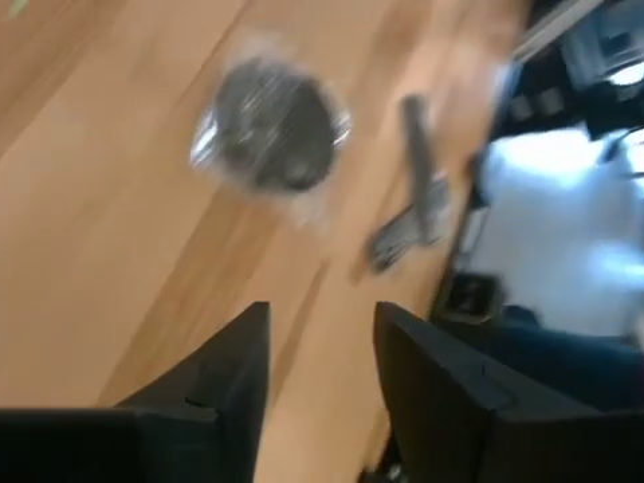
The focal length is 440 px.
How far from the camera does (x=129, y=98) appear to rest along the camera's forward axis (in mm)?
197

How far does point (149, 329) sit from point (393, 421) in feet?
0.48

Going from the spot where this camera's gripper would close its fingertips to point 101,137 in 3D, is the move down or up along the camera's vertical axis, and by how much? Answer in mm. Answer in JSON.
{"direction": "up", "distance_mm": 67}

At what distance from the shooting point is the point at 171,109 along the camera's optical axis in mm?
212

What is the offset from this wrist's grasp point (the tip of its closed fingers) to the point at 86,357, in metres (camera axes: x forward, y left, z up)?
(0.074, 0.106, -0.031)

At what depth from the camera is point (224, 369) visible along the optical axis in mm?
68

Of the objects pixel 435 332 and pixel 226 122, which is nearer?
pixel 435 332

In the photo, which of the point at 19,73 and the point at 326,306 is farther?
the point at 326,306

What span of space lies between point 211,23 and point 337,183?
12.6cm

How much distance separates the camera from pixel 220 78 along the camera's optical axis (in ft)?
0.76

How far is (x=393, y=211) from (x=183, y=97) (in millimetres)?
190

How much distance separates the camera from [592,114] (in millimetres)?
674

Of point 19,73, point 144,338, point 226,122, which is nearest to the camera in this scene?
point 19,73

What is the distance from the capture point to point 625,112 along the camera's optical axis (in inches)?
25.74

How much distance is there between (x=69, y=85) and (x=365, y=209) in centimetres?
20.6

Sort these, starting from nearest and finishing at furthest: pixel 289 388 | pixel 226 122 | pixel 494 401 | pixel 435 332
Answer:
pixel 494 401 → pixel 435 332 → pixel 226 122 → pixel 289 388

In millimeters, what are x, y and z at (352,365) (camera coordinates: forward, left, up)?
(315, -21, -89)

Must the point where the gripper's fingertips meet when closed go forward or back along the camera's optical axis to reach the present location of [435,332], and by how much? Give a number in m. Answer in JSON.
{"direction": "back", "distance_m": 0.022}

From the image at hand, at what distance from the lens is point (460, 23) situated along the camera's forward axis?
1.383 feet

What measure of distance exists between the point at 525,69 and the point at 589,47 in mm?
78

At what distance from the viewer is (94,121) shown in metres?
0.19

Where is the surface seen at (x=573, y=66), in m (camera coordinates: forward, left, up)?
(0.613, -0.340, 0.237)

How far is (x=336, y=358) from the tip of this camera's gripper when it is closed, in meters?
0.20

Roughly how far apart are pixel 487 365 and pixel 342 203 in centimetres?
23.7

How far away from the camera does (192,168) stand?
0.22m

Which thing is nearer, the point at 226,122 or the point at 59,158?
the point at 59,158

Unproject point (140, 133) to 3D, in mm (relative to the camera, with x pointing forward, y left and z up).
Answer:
(201, 86, 51)
